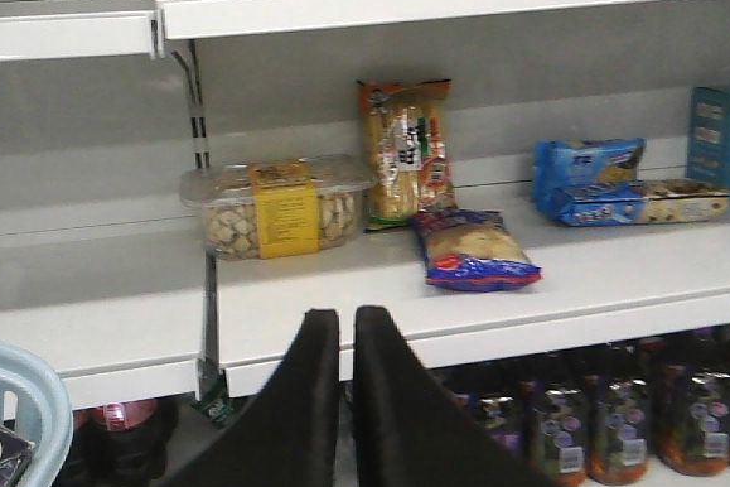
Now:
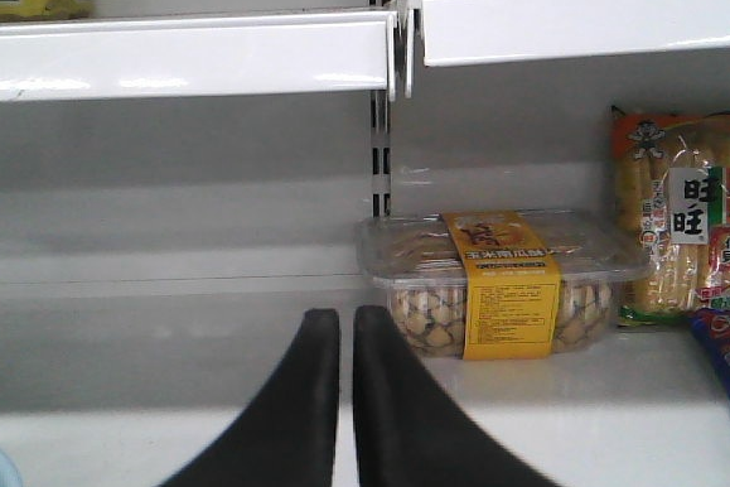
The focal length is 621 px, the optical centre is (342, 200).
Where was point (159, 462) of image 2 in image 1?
[33, 335]
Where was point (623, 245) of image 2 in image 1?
[364, 172]
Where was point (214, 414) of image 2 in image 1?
[74, 308]
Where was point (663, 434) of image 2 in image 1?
[377, 280]
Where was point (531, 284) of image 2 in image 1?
[296, 197]
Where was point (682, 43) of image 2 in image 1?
[301, 27]
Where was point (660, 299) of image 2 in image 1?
[394, 208]
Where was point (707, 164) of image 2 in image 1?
[417, 116]
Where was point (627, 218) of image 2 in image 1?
[370, 157]
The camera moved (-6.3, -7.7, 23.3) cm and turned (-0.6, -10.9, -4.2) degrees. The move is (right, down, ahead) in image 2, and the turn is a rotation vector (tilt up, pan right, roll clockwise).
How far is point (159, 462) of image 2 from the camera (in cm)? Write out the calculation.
In image 1: (33, 335)
Lens distortion: small
Corrected for the turn = (33, 335) rotated by (0.6, 10.9, 4.2) degrees = (162, 302)
Parallax in y = 302 - 462 = -160 px
Pixels from centre = 302 - 200 = 102 px
Depth = (focal length * move down - pixels from centre * move ahead) / parallax = (621 * (-7.7) - 102 * 23.3) / (-160) = (-4781.7 - 2376.6) / (-160) = -7158.3 / (-160) = 44.7 cm
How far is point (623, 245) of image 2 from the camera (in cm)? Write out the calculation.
In image 1: (364, 172)
Lens distortion: small
Corrected for the turn = (364, 172) rotated by (0.6, 10.9, 4.2) degrees = (487, 171)
Parallax in x = 487 - 623 = -136 px
Pixels from centre = 487 - 342 = 145 px
Depth = (focal length * move right - pixels from centre * move ahead) / parallax = (621 * (-6.3) - 145 * 23.3) / (-136) = (-3912.3 - 3378.5) / (-136) = -7290.8 / (-136) = 53.6 cm
